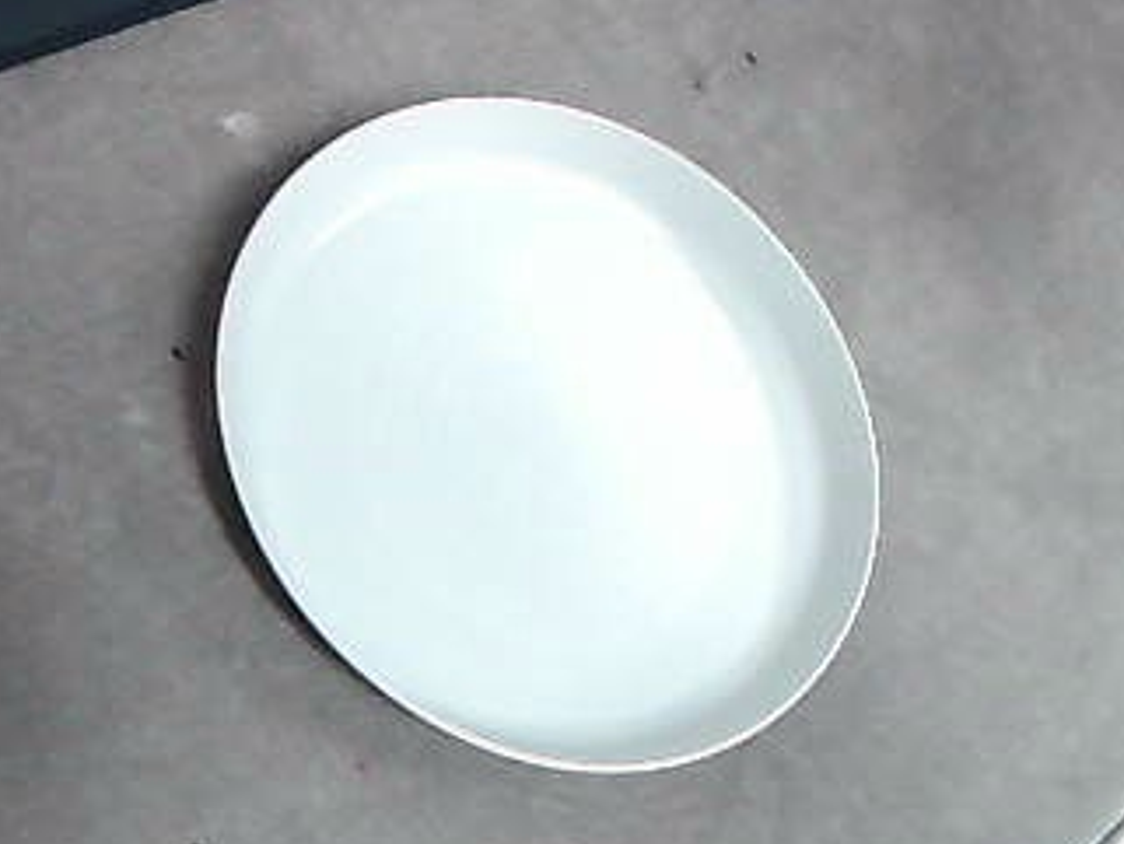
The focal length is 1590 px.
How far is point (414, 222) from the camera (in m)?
0.423
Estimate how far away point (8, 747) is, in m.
0.347
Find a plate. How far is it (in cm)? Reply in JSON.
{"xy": [313, 299], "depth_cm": 40.3}
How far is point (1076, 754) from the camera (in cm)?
47.6
